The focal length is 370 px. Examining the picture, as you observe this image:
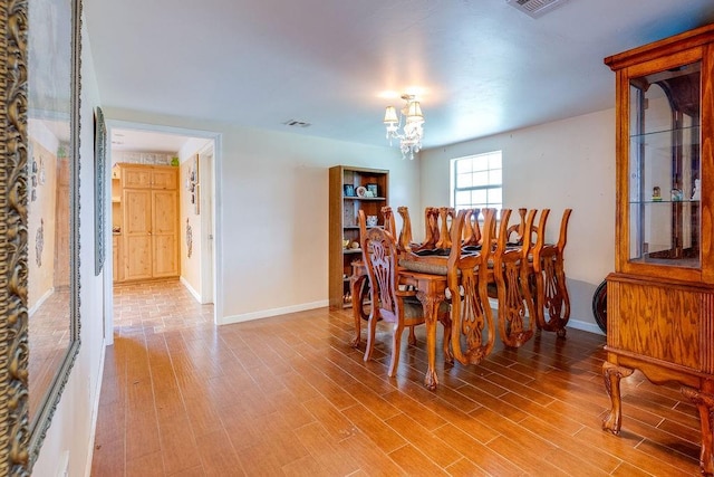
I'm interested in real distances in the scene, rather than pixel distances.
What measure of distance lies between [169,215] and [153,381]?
506 cm

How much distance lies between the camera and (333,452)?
6.59ft

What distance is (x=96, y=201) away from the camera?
264cm

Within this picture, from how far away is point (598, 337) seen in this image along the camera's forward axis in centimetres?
386

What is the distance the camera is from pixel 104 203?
137 inches

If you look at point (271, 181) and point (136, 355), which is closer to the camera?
point (136, 355)

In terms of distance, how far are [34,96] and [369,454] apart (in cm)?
206

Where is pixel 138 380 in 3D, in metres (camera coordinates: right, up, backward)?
(-1.71, -1.11, -2.88)

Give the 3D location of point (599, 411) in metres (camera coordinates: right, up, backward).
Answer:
(1.58, -1.12, -2.39)

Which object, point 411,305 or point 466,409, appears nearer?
point 466,409

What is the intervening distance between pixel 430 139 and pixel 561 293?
103 inches

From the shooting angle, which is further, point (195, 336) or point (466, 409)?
point (195, 336)

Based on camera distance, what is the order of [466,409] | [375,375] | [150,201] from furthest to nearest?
[150,201] > [375,375] > [466,409]

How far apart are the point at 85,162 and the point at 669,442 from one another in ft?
11.7

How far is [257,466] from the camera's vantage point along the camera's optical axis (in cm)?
191

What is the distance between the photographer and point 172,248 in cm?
726

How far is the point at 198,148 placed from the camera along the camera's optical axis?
5.60m

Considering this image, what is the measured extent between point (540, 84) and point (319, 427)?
3120mm

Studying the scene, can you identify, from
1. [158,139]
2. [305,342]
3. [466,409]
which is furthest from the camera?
[158,139]

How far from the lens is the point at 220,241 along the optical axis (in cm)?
439

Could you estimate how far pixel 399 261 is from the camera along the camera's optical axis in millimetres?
3191

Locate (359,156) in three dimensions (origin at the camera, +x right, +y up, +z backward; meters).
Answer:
(0.04, 1.23, -5.55)

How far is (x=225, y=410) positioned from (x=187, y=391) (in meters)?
0.46
